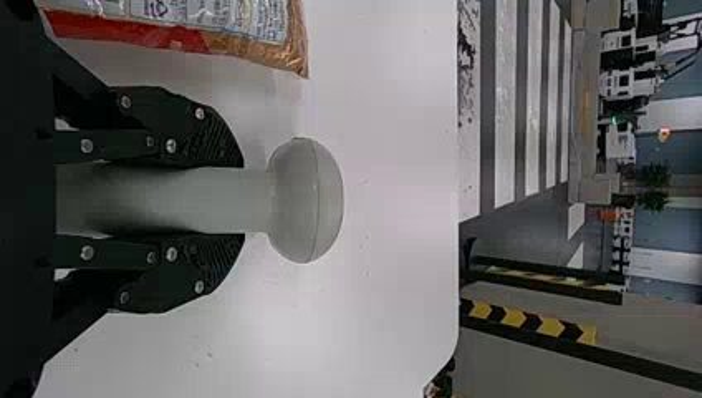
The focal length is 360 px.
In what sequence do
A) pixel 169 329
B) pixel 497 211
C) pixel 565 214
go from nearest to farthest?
pixel 169 329, pixel 497 211, pixel 565 214

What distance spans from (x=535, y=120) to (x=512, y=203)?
3.638 ft

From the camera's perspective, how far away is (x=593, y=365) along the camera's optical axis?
5.889 feet

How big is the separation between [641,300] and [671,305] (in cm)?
13.6

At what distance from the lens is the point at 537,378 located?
6.403 ft

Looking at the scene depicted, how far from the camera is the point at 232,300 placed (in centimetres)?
23.6

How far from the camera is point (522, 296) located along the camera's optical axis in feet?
7.301

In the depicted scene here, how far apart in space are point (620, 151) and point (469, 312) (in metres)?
7.346

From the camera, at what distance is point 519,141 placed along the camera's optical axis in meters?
3.373

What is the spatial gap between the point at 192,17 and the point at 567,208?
6.411 metres

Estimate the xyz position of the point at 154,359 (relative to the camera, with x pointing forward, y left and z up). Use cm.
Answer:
(20.1, 11.4, -9.1)

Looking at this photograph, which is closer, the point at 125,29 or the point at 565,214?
the point at 125,29

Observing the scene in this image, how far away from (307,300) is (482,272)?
6.642ft

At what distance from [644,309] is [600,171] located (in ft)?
24.034

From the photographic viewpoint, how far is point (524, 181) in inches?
140.93

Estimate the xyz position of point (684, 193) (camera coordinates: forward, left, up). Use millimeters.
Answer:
(10980, -10093, 131)

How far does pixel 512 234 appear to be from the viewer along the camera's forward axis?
3.369 metres

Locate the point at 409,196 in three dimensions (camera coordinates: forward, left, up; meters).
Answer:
(0.402, -0.059, 0.001)

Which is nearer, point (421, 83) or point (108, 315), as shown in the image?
point (108, 315)

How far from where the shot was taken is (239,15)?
18.9 centimetres

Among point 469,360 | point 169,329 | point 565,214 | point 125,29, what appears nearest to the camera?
point 125,29

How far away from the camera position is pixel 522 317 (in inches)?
78.74

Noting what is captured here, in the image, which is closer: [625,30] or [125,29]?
[125,29]
